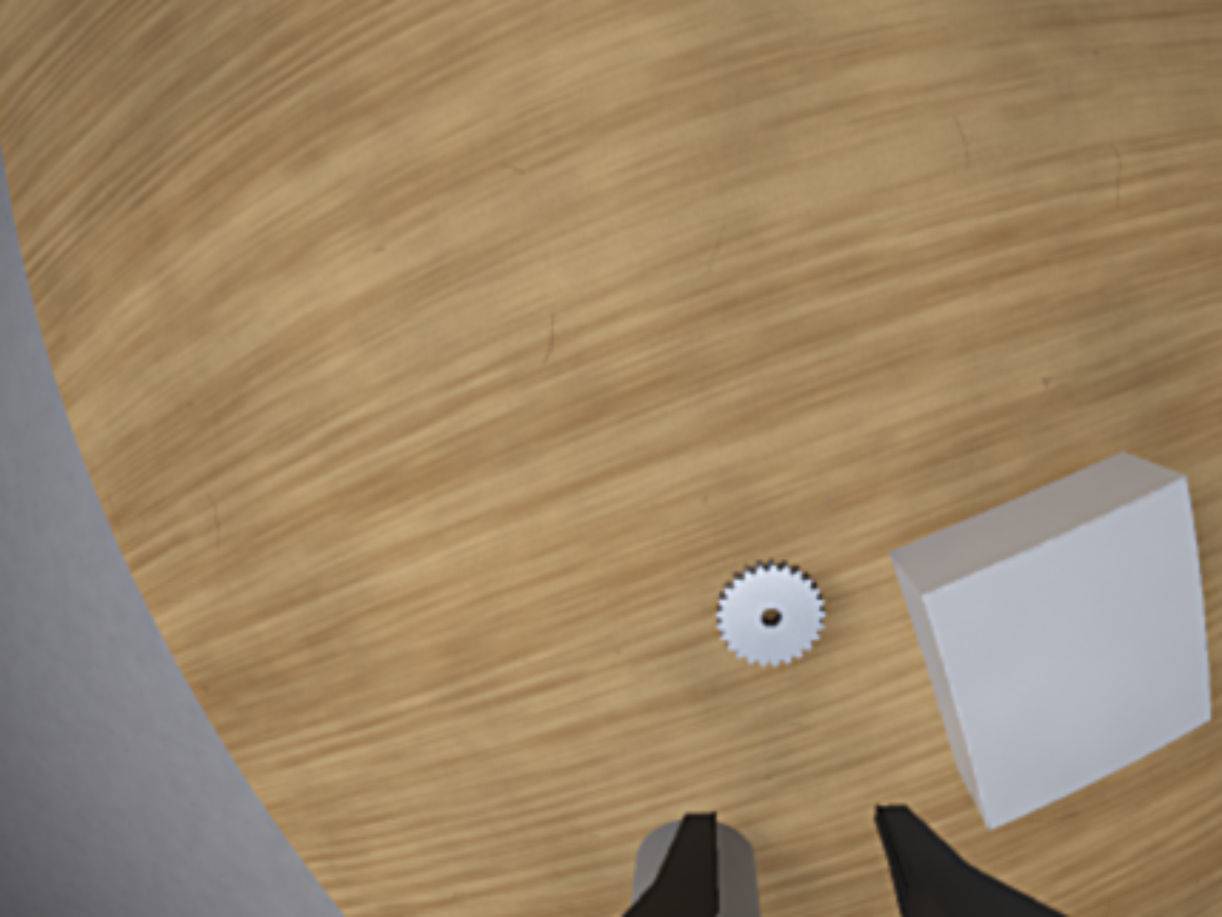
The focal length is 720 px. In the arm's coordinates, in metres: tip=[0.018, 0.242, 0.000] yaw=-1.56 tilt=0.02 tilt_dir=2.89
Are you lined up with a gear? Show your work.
Gear: at (763, 595)
Going straight down, the gripper lands at: (766, 653)
Error right in the image: about -0.002 m
Error up in the image: about 0.024 m
Image right, in the arm's axes = (cos(yaw), sin(yaw)) = (cos(-1.56), sin(-1.56)) = (0.011, -1.000)
Image up, in the arm's axes = (-sin(yaw), cos(yaw)) = (1.000, 0.011)
Move = error right * image right + error up * image up = -0.002 * (0.011, -1.000) + 0.024 * (1.000, 0.011) = (0.024, 0.002) m
Goal = tip + move = (0.018, 0.242) + (0.024, 0.002) = (0.042, 0.244) m
Distance to move = sqrt(0.024^2 + 0.002^2) = 0.024 m
Lined up (within 0.02 m)? 0.024 >= 0.02, so no
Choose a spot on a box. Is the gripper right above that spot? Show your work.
Box: at (1063, 632)
Going straight down, the gripper lands at: (766, 653)
Error right in the image: about 0.087 m
Error up in the image: about 0.022 m
Image right, in the arm's axes = (cos(yaw), sin(yaw)) = (cos(-1.56), sin(-1.56)) = (0.011, -1.000)
Image up, in the arm's axes = (-sin(yaw), cos(yaw)) = (1.000, 0.011)
Move = error right * image right + error up * image up = 0.087 * (0.011, -1.000) + 0.022 * (1.000, 0.011) = (0.023, -0.087) m
Goal = tip + move = (0.018, 0.242) + (0.023, -0.087) = (0.041, 0.155) m
Distance to move = sqrt(0.023^2 + (-0.087)^2) = 0.090 m
Lined up (within 0.02 m)? 0.090 >= 0.02, so no
